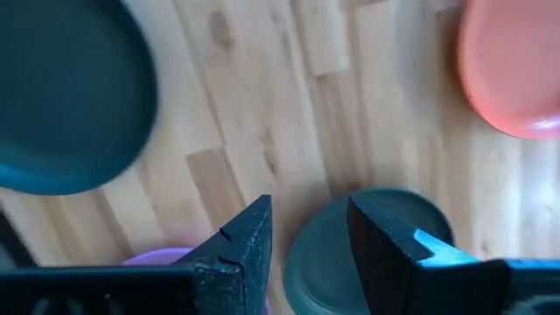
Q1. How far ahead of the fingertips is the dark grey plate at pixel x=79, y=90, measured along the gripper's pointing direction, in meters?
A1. 0.156 meters.

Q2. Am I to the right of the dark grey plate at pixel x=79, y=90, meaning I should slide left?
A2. yep

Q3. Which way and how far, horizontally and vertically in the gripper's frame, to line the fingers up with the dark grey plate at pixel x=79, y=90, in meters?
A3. Left: 0.192 meters, up: 0.024 meters.

